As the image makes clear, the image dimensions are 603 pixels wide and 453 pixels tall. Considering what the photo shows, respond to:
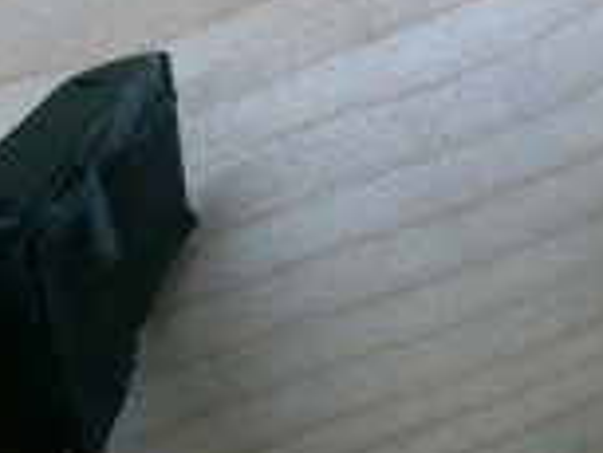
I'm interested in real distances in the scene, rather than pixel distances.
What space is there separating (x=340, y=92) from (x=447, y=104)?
0.046 ft

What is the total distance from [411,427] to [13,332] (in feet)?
0.153

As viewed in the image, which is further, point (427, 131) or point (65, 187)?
point (427, 131)

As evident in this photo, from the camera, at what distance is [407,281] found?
0.339 feet

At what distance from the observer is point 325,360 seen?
102mm

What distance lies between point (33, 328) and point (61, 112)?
0.023 metres

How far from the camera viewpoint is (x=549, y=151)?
0.106 meters

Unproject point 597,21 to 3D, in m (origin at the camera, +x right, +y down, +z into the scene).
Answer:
(0.040, -0.028, 0.111)

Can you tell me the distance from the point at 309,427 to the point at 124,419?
0.82 inches

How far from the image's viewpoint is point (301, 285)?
105 mm

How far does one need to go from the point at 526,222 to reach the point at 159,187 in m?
0.044

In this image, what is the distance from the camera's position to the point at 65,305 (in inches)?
2.81

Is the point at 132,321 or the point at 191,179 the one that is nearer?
the point at 132,321

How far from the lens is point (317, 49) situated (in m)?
0.115

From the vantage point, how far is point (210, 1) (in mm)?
119

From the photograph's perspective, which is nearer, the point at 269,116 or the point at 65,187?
the point at 65,187

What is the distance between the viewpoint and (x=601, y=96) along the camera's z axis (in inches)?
4.24

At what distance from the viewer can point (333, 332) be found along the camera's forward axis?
0.102m

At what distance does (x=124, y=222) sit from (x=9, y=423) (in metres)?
0.019

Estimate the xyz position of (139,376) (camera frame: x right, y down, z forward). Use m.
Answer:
(-0.018, 0.017, 0.104)

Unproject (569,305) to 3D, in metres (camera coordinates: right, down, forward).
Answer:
(0.032, 0.009, 0.100)
